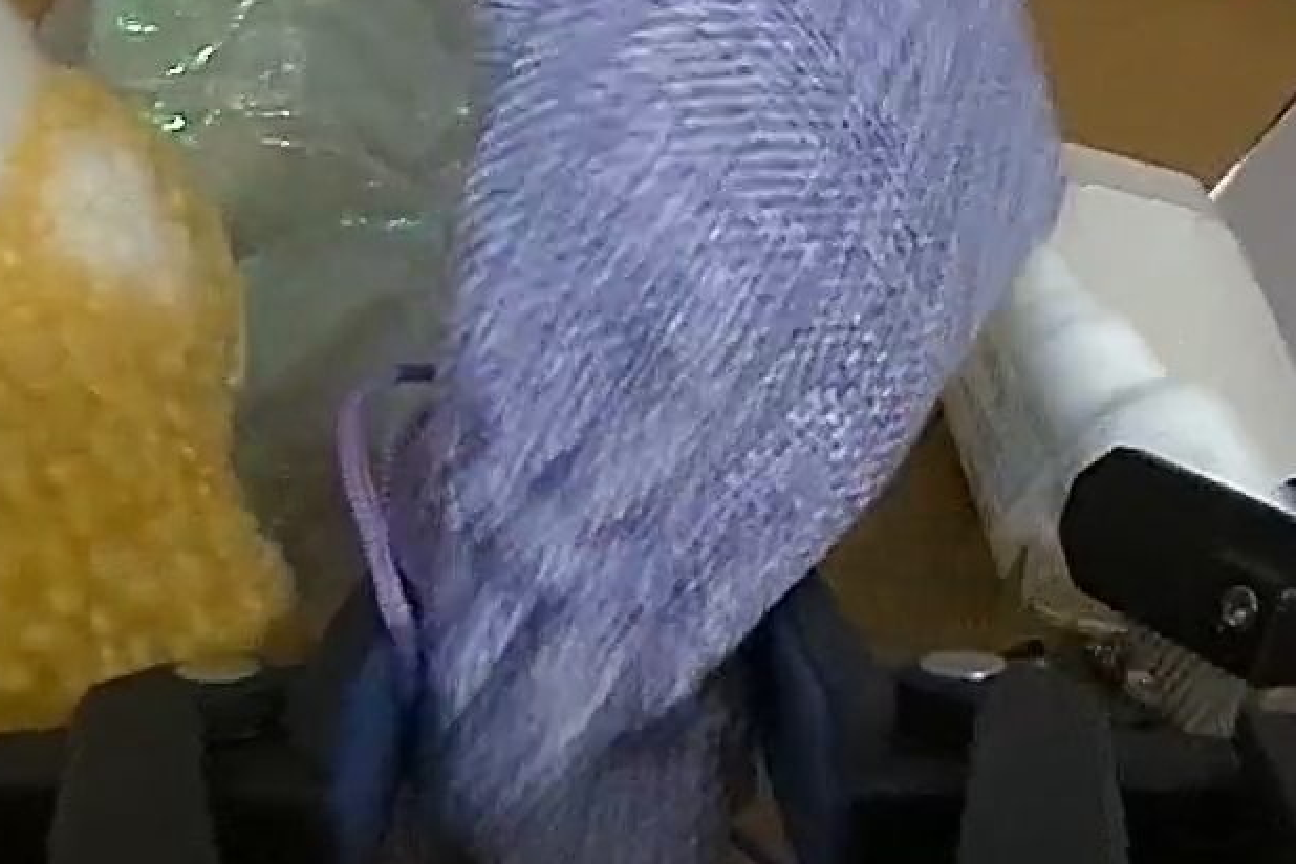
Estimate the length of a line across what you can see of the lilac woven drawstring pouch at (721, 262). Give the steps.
Real size: about 4.6 cm
Edges: (476, 144), (948, 372)
Apparent size = sqrt((948 - 476)^2 + (372 - 144)^2) = 524 px
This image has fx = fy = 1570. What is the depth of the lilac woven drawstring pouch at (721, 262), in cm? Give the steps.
Depth = focal length * real size / apparent size = 1570 * 4.6 / 524 = 13.8 cm
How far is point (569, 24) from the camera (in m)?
0.133
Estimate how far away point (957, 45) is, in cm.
13.9
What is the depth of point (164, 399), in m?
0.151
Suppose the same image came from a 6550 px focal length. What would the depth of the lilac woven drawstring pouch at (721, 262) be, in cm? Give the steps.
Depth = focal length * real size / apparent size = 6550 * 4.6 / 524 = 57.5 cm
